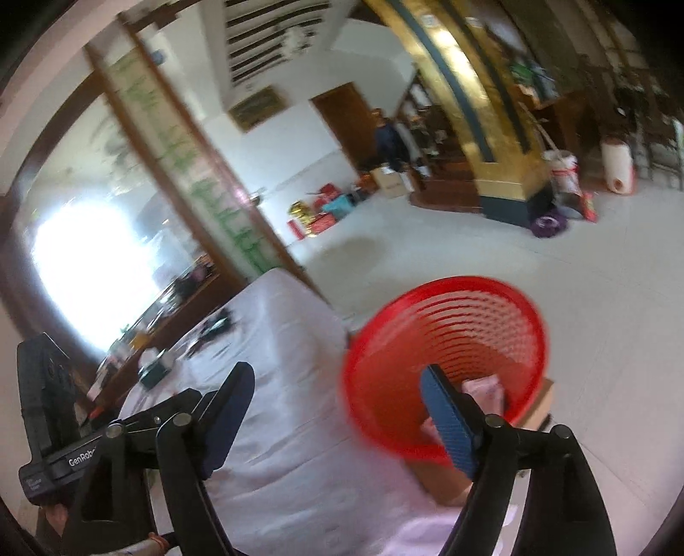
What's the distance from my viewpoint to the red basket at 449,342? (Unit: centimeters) It's about 32.7 cm away.
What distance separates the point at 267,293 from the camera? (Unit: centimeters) It's roughly 72.8 cm from the lens.
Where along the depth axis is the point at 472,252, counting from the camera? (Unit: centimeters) 166.0 cm or so.
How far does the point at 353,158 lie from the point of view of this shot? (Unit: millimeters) About 4402 mm from the camera.
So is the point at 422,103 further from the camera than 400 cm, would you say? No.
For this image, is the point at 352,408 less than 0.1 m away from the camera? No.
